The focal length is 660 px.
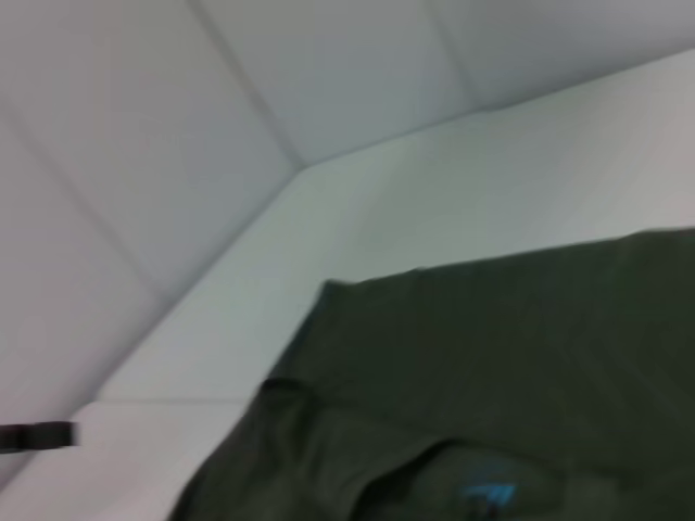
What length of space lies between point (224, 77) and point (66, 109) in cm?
29.2

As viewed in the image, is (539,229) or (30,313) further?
(30,313)

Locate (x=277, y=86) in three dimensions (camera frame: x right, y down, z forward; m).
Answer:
(-0.136, -0.313, 1.166)

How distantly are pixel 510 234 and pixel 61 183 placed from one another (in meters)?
0.643

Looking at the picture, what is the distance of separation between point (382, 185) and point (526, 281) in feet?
1.432

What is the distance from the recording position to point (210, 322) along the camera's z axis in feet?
2.963

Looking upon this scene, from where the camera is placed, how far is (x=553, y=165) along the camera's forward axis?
29.27 inches

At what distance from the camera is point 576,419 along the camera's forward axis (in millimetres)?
429

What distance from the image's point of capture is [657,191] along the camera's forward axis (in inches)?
23.38

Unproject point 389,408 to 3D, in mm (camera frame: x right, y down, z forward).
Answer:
(29, 119, 539)

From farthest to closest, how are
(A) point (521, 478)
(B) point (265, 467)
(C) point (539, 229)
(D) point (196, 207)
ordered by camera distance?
1. (D) point (196, 207)
2. (C) point (539, 229)
3. (B) point (265, 467)
4. (A) point (521, 478)

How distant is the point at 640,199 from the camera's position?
1.964ft

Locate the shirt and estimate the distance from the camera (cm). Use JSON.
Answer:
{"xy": [510, 369], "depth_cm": 50.0}

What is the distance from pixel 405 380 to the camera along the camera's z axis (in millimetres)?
558

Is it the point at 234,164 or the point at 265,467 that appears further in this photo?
the point at 234,164

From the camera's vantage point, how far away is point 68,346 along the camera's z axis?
927mm

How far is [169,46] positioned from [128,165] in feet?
0.722

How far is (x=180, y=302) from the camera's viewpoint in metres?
1.036
